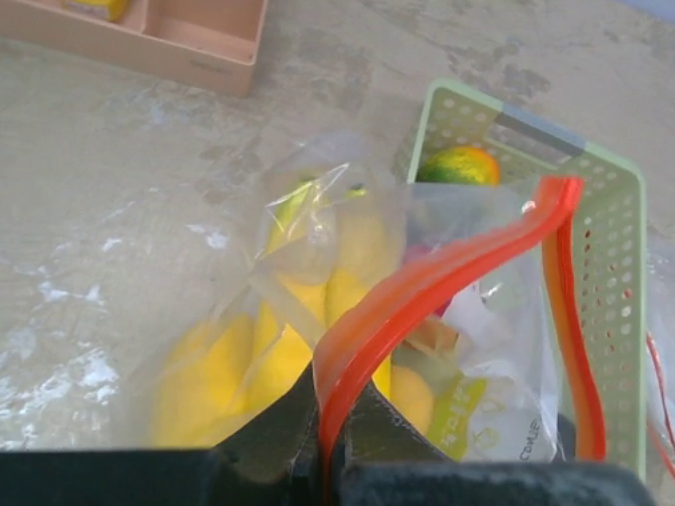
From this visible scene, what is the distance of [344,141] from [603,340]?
27.5cm

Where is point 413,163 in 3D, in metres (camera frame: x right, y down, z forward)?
(0.055, -0.065, 0.375)

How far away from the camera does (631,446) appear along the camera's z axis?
1.118ft

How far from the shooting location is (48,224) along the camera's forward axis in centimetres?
36.4

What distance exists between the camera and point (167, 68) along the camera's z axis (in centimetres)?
41.9

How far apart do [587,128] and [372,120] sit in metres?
0.257

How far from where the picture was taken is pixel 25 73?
39.8 centimetres

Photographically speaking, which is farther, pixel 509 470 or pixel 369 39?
pixel 369 39

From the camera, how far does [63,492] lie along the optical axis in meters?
0.032

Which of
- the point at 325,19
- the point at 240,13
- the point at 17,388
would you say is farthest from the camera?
the point at 325,19

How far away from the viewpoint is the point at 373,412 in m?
0.093

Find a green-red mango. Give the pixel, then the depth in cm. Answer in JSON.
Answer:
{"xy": [458, 165], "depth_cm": 41.0}

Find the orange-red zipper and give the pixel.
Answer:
[467, 258]

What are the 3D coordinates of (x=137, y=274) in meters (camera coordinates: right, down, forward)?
(-0.139, 0.016, 0.369)

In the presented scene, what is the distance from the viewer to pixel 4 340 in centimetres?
33.2

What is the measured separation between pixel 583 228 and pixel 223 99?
35.1cm

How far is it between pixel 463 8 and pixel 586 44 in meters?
0.166

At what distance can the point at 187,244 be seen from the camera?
0.386 metres

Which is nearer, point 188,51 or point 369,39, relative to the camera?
point 188,51
